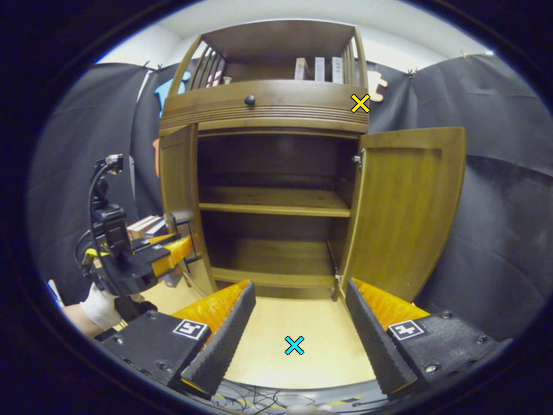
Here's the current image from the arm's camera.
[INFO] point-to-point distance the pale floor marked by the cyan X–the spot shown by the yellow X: 78.0 centimetres
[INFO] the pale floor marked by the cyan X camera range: 38.7 centimetres
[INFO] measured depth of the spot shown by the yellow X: 35.9 centimetres
